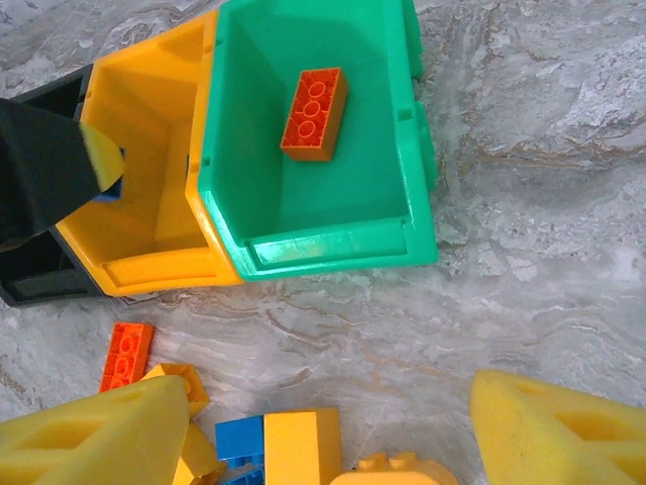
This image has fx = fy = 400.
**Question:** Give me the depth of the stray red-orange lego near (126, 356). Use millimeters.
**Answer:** 301 millimeters.

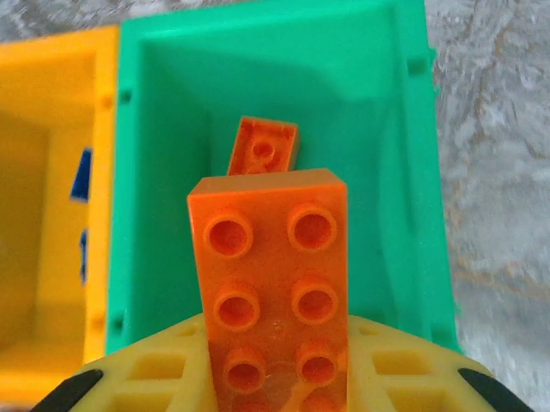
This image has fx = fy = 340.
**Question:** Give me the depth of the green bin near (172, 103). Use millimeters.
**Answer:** 159 millimeters.

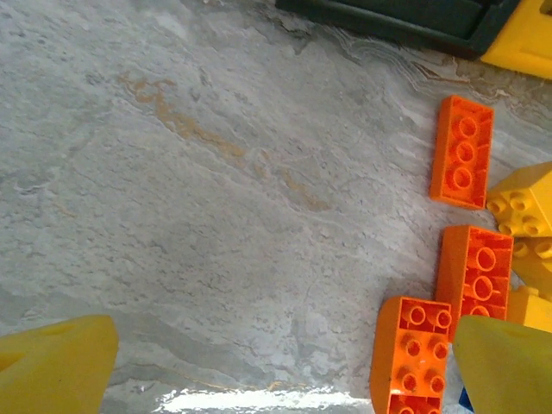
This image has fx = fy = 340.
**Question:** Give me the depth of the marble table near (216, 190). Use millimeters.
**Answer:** 171 millimeters.

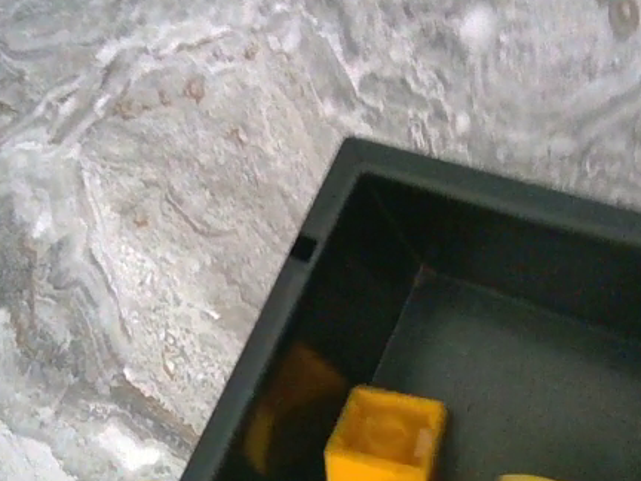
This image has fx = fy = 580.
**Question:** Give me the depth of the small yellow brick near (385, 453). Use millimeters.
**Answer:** 179 millimeters.

